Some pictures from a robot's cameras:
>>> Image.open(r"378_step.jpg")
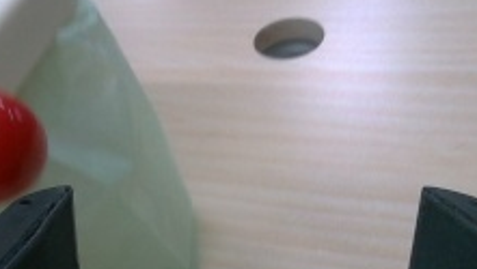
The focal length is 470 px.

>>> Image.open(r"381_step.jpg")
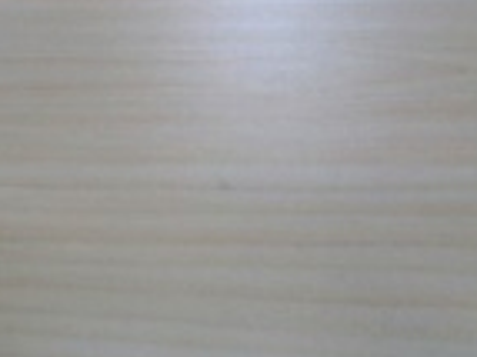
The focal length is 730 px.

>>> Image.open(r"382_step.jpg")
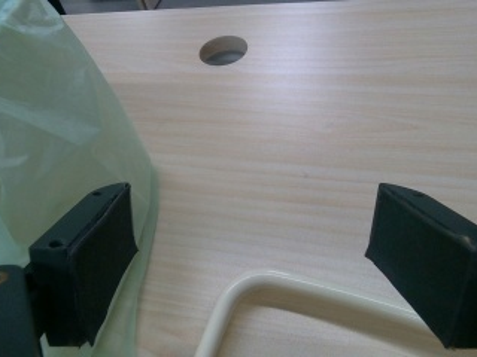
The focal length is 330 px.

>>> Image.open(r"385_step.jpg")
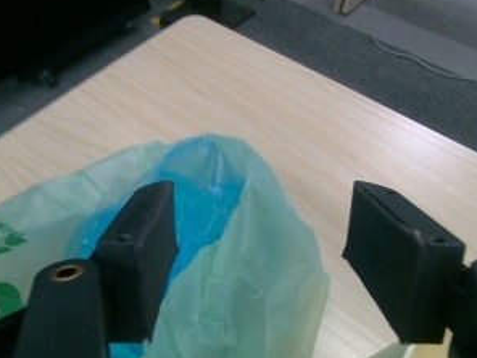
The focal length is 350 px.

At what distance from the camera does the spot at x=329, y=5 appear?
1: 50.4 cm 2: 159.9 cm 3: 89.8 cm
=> 2
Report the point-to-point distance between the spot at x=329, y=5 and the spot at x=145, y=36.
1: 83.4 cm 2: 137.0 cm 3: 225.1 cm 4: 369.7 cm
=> 1
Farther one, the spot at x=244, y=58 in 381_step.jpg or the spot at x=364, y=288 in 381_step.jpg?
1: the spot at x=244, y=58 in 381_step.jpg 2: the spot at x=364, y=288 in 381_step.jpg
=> 1
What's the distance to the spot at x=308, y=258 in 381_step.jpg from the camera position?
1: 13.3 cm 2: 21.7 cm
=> 2
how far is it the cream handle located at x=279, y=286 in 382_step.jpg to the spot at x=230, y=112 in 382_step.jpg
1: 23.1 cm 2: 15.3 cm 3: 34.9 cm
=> 2
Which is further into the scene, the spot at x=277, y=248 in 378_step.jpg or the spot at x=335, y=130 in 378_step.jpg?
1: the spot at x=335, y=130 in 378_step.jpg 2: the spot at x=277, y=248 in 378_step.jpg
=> 1
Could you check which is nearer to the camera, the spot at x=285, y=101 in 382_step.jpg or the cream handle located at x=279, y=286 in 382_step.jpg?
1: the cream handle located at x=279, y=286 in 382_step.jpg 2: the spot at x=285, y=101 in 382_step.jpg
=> 1
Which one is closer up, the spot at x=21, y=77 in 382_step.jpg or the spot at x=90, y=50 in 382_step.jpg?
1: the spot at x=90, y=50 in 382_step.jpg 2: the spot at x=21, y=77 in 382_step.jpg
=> 2
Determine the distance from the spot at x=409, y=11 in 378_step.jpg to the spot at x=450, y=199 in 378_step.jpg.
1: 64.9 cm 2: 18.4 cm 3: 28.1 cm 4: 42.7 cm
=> 3
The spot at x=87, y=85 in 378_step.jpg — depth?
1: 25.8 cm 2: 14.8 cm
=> 2
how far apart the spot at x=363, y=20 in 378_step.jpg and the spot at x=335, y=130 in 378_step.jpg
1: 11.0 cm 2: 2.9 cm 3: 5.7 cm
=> 1
